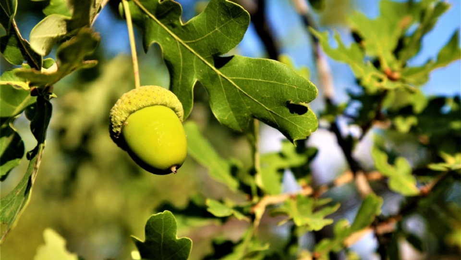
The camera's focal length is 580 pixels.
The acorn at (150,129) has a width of 2 centimeters.
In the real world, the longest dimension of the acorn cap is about 2 centimeters.
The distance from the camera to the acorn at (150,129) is 17 centimeters.
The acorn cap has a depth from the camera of 18 centimeters.
